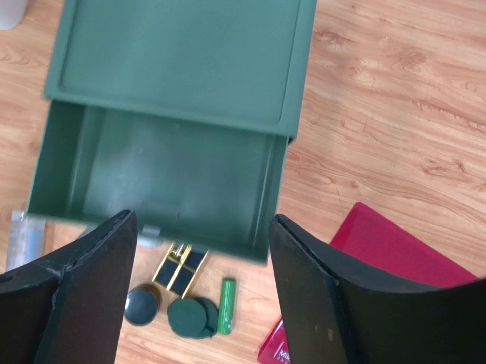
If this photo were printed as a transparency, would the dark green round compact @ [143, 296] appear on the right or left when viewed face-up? Left
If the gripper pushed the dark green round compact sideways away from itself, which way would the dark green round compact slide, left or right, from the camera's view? Left
